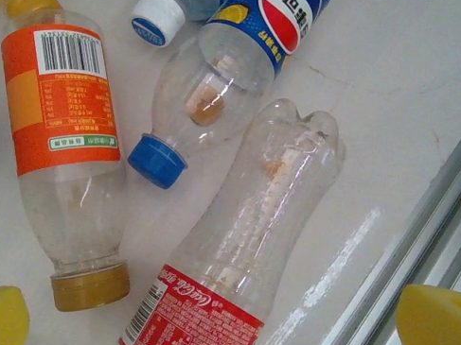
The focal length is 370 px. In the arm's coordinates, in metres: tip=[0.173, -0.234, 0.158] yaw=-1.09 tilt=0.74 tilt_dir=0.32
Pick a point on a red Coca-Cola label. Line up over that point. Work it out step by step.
Red Coca-Cola label: pixel (189, 337)
Going straight down, the gripper lands at: (186, 291)
Error right in the image ≈ 0.002 m
Error up in the image ≈ -0.020 m
Image right, in the arm's axes = (cos(yaw), sin(yaw)) = (cos(-1.09), sin(-1.09)) = (0.462, -0.887)
Image up, in the arm's axes = (-sin(yaw), cos(yaw)) = (0.887, 0.462)
Move = error right × image right + error up × image up = 0.002 × (0.462, -0.887) + (-0.020) × (0.887, 0.462) = (-0.017, -0.011) m
New position = tip + move = (0.173, -0.234) + (-0.017, -0.011) = (0.156, -0.245) m
Length of the move = √((-0.017)² + (-0.011)²) = 0.02025 m
Already lined up (within 0.02 m)? 0.02025 ≥ 0.02, so no
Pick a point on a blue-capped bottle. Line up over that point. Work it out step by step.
Blue-capped bottle: pixel (212, 86)
Going straight down, the gripper lands at: (186, 291)
Error right in the image ≈ 0.015 m
Error up in the image ≈ 0.112 m
Image right, in the arm's axes = (cos(yaw), sin(yaw)) = (cos(-1.09), sin(-1.09)) = (0.462, -0.887)
Image up, in the arm's axes = (-sin(yaw), cos(yaw)) = (0.887, 0.462)
Move = error right × image right + error up × image up = 0.015 × (0.462, -0.887) + 0.112 × (0.887, 0.462) = (0.106, 0.038) m
New position = tip + move = (0.173, -0.234) + (0.106, 0.038) = (0.279, -0.196) m
Length of the move = √(0.106² + 0.038²) = 0.113 m
Already lined up (within 0.02 m)? 0.113 ≥ 0.02, so no
